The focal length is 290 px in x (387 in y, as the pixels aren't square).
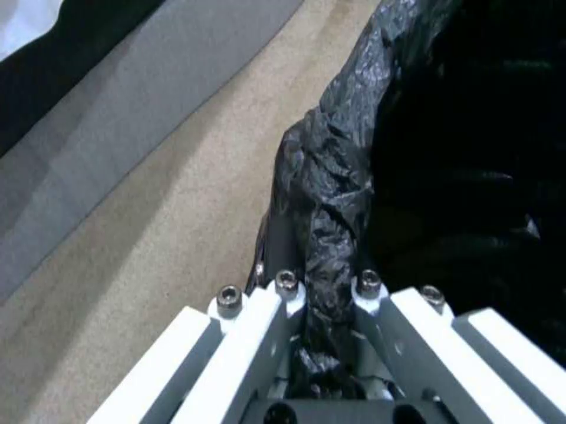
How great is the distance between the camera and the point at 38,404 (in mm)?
378

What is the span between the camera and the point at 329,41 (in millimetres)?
729

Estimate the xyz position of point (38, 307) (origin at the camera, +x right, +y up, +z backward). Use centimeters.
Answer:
(-37.5, -11.0, -43.5)

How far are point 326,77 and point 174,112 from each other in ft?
1.120

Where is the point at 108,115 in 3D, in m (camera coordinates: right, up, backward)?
(-0.281, 0.115, -0.456)

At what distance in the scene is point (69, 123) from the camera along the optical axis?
410mm

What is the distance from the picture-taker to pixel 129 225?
19.57 inches

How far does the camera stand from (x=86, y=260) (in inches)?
18.44

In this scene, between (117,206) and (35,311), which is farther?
(117,206)

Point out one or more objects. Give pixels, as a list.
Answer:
- crinkled bag liner [330,176]

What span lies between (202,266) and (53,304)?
228 millimetres

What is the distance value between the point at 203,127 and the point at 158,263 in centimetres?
23.8

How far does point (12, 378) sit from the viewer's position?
0.391 metres

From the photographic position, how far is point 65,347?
410 mm

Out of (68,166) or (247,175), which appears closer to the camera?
(68,166)

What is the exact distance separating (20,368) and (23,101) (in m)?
0.283

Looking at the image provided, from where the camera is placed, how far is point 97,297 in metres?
0.442

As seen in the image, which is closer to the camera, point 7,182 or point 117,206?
point 7,182
